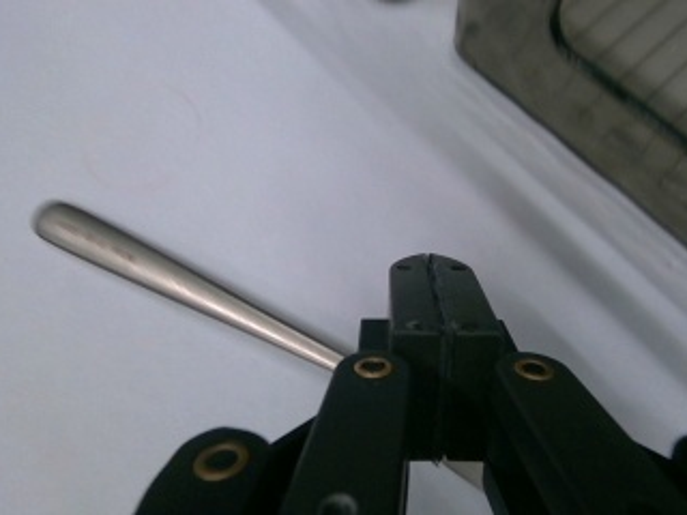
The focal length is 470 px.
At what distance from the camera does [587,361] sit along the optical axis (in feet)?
0.38

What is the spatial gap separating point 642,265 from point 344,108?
9.9 cm

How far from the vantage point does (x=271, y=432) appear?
0.405 feet

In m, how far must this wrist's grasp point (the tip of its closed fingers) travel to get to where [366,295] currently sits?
0.02

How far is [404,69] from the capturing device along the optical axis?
149mm

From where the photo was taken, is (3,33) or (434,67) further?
(3,33)

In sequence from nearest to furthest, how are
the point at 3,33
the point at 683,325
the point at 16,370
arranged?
the point at 683,325 → the point at 16,370 → the point at 3,33

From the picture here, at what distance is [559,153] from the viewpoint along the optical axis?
134mm

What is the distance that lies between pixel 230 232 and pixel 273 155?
2.8 centimetres

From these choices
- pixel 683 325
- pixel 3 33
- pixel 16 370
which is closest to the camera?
pixel 683 325

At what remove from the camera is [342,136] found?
0.477ft

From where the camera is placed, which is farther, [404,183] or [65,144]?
[65,144]

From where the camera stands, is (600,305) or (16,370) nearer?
(600,305)

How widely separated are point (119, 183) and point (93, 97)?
0.116ft

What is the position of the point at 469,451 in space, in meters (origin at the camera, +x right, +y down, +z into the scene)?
(0.021, 0.032, 0.075)

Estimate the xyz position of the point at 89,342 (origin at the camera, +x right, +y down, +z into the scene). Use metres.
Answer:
(-0.072, 0.024, 0.138)

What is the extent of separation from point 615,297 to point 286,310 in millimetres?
89

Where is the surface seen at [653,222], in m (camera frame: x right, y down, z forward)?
(0.088, -0.010, 0.125)

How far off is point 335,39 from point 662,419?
14.7cm

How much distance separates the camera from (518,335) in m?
0.12

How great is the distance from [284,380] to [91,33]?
14.2cm

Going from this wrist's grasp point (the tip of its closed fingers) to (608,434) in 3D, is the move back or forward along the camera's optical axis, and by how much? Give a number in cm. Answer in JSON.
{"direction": "back", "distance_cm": 5.8}

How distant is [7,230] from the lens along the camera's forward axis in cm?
15.3

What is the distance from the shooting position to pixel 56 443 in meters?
0.13

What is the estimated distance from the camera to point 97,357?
0.14 meters

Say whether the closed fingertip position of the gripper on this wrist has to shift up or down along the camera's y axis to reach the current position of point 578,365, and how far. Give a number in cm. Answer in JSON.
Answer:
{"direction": "down", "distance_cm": 2.2}

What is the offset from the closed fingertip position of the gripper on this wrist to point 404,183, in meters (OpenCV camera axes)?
(0.001, -0.028, 0.027)
